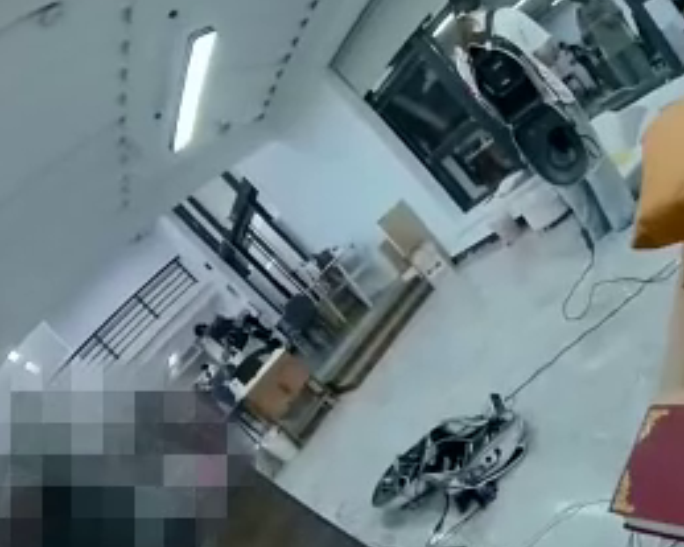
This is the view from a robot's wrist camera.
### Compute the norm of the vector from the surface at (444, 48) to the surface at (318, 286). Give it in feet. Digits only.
10.5

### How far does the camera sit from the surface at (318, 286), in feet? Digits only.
18.0

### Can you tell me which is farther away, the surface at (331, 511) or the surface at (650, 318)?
surface at (331, 511)

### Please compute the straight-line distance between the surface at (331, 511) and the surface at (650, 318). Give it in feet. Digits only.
6.5

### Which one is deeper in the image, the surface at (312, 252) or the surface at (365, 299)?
surface at (312, 252)

